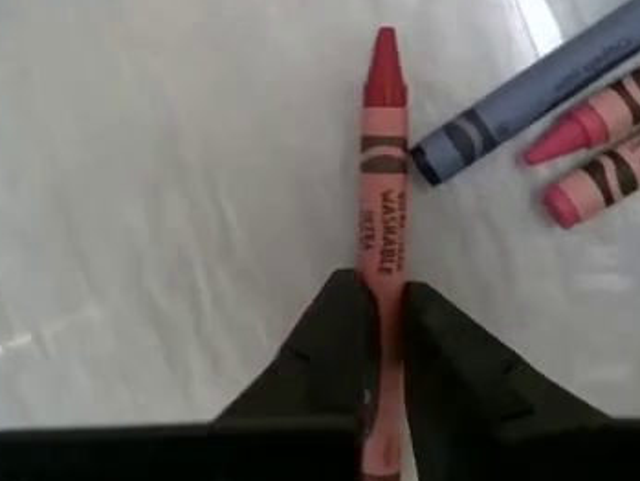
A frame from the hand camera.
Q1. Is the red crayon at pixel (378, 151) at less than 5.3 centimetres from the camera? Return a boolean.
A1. false

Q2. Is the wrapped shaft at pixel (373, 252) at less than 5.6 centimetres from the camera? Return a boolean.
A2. false

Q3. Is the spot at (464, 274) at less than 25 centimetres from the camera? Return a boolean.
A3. true

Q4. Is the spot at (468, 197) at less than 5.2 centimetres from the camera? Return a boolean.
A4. false

